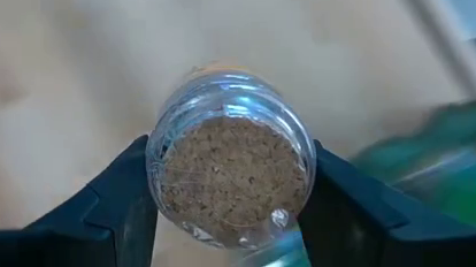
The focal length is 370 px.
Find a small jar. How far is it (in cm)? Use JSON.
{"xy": [222, 96], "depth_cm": 8.5}
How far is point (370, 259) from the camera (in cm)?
6.4
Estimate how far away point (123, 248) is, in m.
0.066
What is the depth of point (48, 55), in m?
0.344
